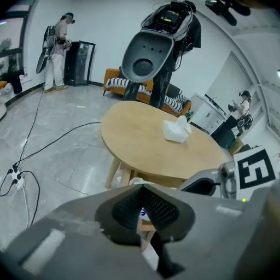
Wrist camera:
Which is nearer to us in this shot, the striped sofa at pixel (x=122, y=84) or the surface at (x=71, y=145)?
The surface at (x=71, y=145)
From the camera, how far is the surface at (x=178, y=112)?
57.9 inches
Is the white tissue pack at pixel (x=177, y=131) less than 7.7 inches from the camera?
No
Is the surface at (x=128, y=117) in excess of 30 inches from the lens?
No
